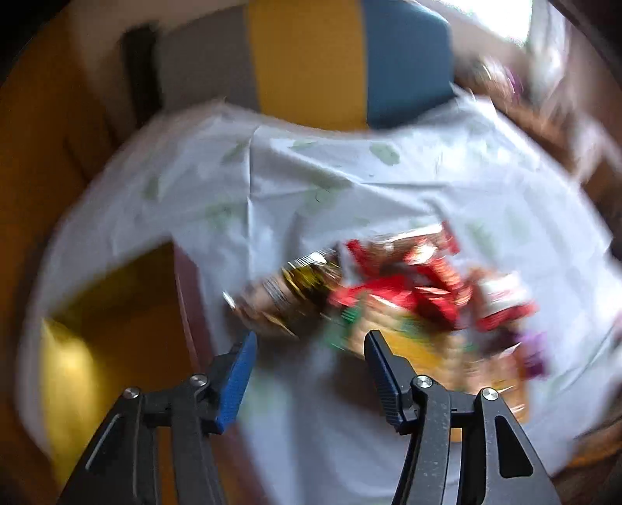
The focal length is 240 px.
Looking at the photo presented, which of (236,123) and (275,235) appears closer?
(275,235)

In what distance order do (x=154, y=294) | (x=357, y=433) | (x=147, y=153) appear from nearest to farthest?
1. (x=357, y=433)
2. (x=154, y=294)
3. (x=147, y=153)

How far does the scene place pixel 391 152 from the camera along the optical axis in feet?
1.082

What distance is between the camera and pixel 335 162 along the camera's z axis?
1.034 feet

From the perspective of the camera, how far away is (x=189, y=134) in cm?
41.2

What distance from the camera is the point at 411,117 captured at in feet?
2.345

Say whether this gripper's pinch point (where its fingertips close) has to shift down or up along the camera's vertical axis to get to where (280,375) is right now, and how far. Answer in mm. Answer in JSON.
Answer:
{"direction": "down", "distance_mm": 52}

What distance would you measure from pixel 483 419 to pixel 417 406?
0.081 feet

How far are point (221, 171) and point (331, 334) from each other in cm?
29.0

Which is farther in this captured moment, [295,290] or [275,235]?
[275,235]

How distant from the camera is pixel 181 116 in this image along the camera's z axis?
56.2 centimetres

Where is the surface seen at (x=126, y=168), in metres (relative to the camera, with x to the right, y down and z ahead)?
(-0.450, -0.254, 0.422)

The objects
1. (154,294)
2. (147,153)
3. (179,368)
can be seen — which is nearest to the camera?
(179,368)

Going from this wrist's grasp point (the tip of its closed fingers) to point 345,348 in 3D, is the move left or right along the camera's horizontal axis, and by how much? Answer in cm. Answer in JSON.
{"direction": "right", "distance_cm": 2.7}

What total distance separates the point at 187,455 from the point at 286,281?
0.504 ft

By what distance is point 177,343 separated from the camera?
205 millimetres

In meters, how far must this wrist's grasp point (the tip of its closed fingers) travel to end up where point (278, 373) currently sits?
0.080

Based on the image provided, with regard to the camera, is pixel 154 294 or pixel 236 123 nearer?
pixel 154 294

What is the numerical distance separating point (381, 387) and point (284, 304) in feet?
0.370

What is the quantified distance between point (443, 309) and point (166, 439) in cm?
27.5

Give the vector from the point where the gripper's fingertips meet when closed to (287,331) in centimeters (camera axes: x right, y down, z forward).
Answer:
(-1.7, 1.3, 5.5)

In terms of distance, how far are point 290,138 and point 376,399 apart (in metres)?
0.410

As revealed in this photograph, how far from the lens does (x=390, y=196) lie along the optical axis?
0.270 metres

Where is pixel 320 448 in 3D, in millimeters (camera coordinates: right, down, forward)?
(10, 141, 152)

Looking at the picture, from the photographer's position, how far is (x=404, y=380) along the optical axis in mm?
75

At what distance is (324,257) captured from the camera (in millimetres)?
204

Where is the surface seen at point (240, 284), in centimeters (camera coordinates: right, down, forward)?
(-6.8, 1.4, 23.0)
